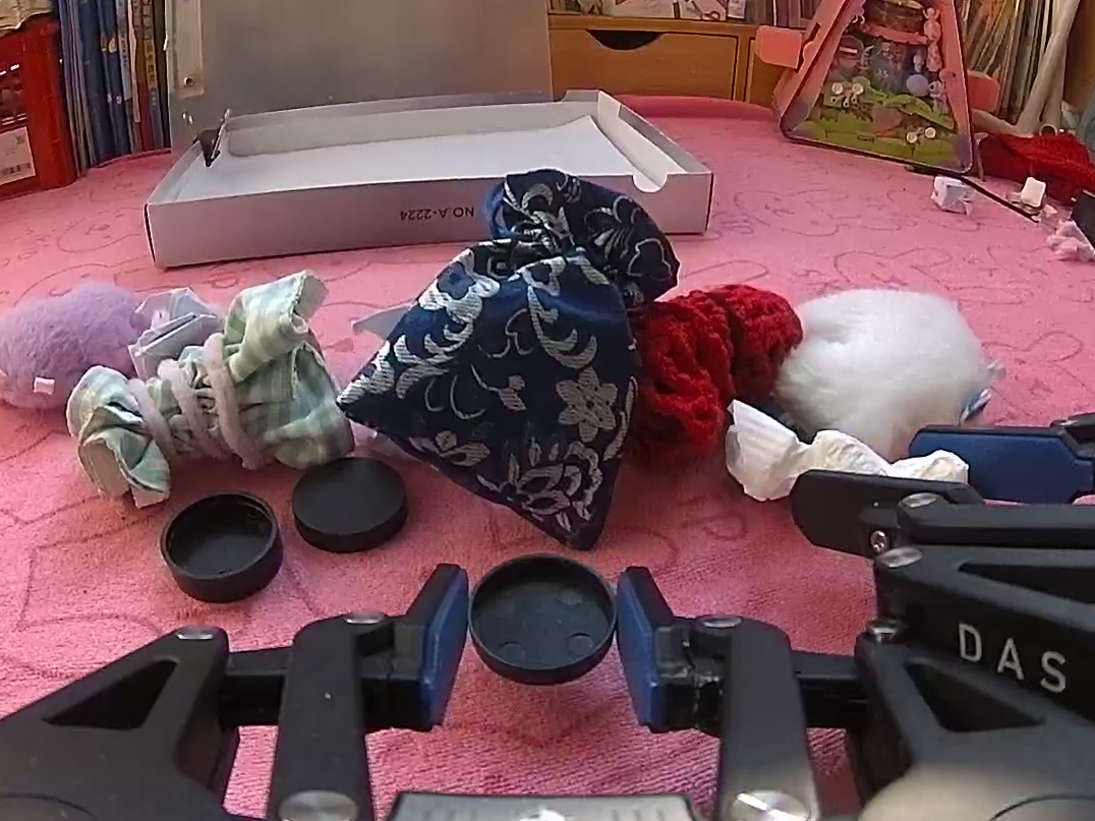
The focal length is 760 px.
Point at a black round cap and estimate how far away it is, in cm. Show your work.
Pixel: (542, 621)
Edge pixels: (542, 554), (542, 685)
Apparent size = 685 − 554 = 131 px
Actual size ≈ 2.9 cm
Depth = focal length × actual size / apparent size = 760 × 2.9 / 131 = 16.8 cm
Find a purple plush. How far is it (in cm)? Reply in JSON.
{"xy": [54, 343], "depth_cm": 22.7}
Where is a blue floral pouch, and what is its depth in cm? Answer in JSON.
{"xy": [517, 378], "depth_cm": 18.2}
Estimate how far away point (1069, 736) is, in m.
0.06
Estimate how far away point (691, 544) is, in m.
0.20
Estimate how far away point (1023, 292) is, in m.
0.37
